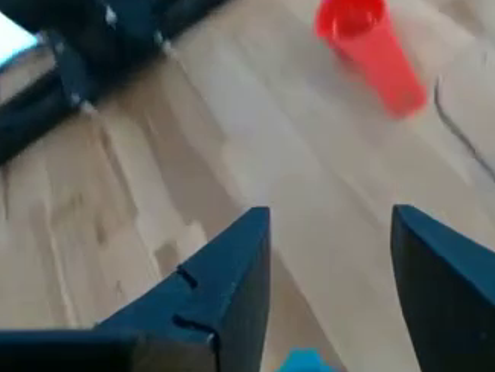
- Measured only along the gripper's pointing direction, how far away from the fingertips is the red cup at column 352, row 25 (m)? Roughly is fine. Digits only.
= 0.35
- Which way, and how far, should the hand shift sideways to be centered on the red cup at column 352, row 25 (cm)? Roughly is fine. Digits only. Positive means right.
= +5
